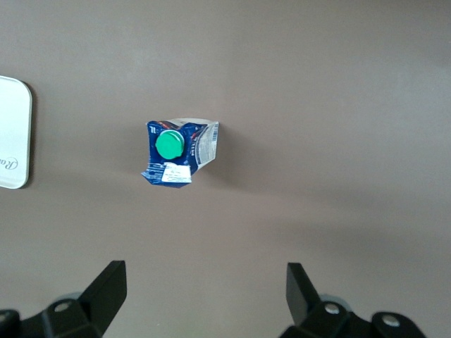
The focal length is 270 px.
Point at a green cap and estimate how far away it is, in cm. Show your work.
Pixel: (170, 144)
Edge pixels: (170, 129), (170, 159)
Size in pixels = 159 - 129 = 30 px
Physical size ≈ 3.4 cm
Depth = focal length · physical size / size in pixels = 270 · 3.4 / 30 = 30.6 cm
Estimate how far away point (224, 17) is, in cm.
46.8
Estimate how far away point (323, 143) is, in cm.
49.6
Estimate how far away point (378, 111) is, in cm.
47.7
